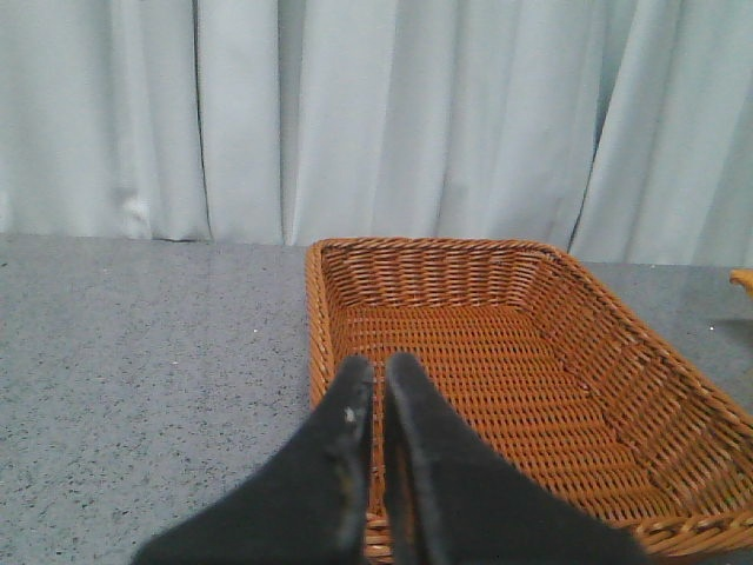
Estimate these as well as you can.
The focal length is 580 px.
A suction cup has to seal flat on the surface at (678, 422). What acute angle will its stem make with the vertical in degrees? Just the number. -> 63
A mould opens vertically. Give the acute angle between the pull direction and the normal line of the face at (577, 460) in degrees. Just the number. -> 3
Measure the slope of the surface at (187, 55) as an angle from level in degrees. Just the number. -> 88
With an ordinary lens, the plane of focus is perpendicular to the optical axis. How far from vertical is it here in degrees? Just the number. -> 25
